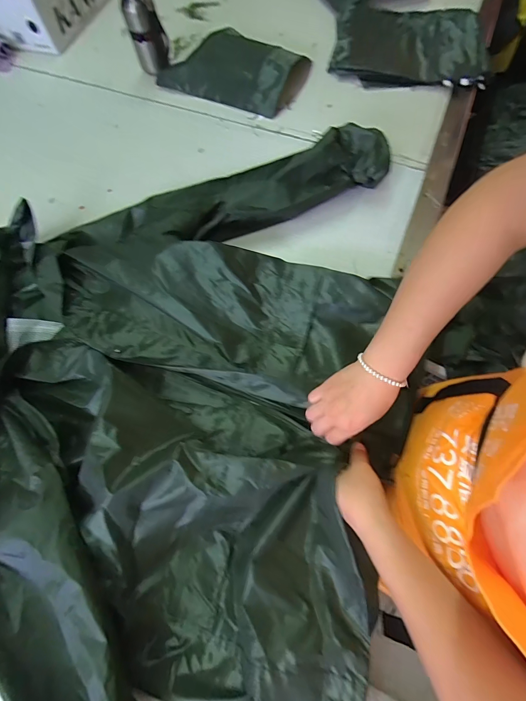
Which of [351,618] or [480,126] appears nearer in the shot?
[351,618]

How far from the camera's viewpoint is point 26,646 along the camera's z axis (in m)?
0.375

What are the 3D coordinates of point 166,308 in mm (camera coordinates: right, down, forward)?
(-152, -70, 514)

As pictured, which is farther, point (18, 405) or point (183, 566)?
point (18, 405)

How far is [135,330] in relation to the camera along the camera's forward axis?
52.8 cm

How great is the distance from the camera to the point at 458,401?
0.384 meters

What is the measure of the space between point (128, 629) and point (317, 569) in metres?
0.228

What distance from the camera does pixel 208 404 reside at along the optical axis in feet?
1.604

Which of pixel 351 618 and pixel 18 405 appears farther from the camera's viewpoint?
pixel 18 405

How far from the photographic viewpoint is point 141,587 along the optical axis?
0.410 m

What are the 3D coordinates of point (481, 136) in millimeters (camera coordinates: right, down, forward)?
(725, -713, 1020)

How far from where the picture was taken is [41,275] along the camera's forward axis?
1.757ft

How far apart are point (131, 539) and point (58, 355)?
0.297m

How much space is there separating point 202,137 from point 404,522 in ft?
2.672

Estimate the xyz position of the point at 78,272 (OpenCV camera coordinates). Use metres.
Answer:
(-0.316, -0.136, 0.555)

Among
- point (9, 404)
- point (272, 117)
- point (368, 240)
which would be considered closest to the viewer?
point (9, 404)

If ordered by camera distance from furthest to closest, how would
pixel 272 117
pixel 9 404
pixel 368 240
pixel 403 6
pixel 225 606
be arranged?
pixel 403 6
pixel 272 117
pixel 368 240
pixel 9 404
pixel 225 606

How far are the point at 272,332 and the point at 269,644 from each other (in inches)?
14.82

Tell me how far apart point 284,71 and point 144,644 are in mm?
1016

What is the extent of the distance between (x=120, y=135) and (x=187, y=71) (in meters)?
0.230

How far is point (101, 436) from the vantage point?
0.418m

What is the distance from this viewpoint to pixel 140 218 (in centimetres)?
58.2

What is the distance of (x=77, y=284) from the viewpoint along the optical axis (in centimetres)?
55.7
